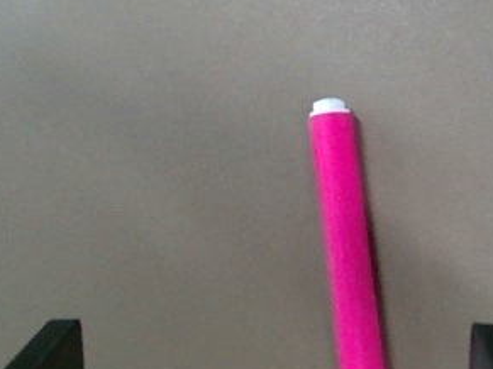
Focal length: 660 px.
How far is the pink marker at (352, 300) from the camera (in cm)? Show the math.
Actual span ~ 1.4 cm
Opposite edges: (333, 303), (375, 297)
Span in the image = sqrt((375 - 333)**2 + (303 - 297)**2) = 42 px
Depth = focal length * actual span / span in the image = 660 * 1.4 / 42 = 22.0 cm
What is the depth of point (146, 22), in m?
0.28
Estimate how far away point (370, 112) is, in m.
0.24
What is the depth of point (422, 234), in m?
0.23
